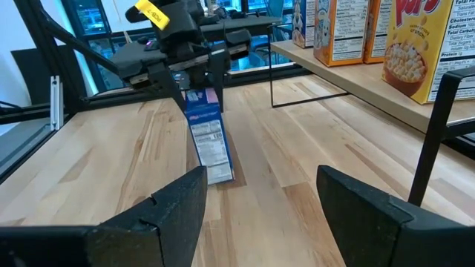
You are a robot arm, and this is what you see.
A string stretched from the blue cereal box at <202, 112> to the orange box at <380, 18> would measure twenty-three centimetres.
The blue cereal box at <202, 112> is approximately four centimetres in width.
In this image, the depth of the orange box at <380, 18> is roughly twenty-six centimetres.
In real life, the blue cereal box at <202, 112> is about thirteen centimetres long.
